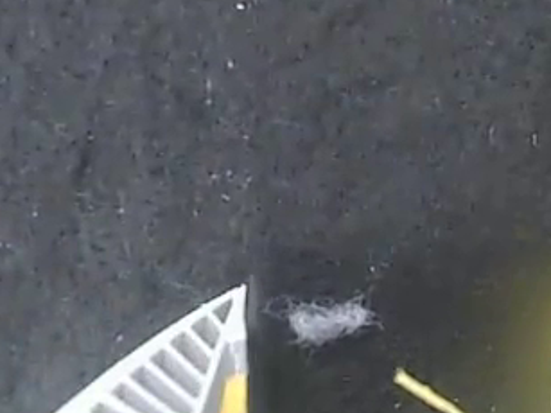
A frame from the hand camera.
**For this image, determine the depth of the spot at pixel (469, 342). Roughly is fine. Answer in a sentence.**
Looking through the camera, the spot at pixel (469, 342) is about 0.14 metres away.

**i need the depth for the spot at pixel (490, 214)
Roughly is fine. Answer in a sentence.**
The spot at pixel (490, 214) sits 0.14 metres from the camera.

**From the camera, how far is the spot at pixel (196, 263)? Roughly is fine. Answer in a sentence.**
The spot at pixel (196, 263) lies at roughly 0.14 metres from the camera.

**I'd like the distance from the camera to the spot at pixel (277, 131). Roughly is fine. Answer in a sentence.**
In this image, the depth of the spot at pixel (277, 131) is roughly 0.13 metres.

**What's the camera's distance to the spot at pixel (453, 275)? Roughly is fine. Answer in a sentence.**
Seen from the camera, the spot at pixel (453, 275) lies at a depth of 0.14 metres.

